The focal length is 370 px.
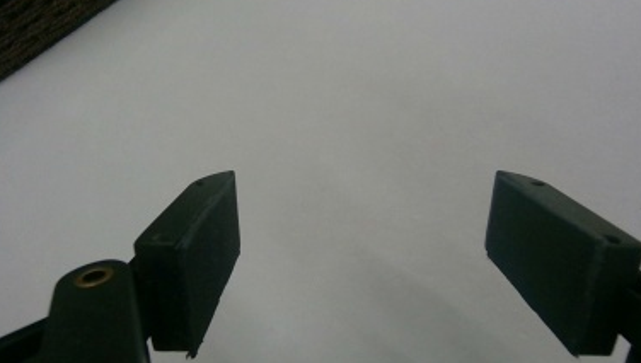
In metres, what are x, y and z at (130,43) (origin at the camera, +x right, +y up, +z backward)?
(-0.142, 0.104, -0.278)

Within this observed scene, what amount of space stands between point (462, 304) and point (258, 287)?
8.6 cm

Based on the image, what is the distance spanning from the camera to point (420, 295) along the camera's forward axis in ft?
0.488

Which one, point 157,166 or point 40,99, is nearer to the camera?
point 157,166

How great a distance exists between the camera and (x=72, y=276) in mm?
66

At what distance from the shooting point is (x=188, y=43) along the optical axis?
0.264m

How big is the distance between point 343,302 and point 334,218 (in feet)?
0.126

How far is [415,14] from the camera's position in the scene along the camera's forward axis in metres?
0.233

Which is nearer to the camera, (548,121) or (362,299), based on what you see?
(362,299)

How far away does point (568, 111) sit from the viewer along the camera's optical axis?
0.580 feet

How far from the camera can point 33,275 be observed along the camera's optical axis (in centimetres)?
19.2

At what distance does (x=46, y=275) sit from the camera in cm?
19.0

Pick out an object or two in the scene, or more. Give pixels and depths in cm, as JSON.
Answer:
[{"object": "basket", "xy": [36, 17], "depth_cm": 27.8}]

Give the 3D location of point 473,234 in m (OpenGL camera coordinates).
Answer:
(0.065, -0.023, -0.157)

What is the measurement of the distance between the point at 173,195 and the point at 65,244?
0.062 metres

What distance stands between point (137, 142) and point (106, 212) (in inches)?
1.82

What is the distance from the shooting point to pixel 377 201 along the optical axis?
0.173 metres

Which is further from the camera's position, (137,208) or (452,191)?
(137,208)
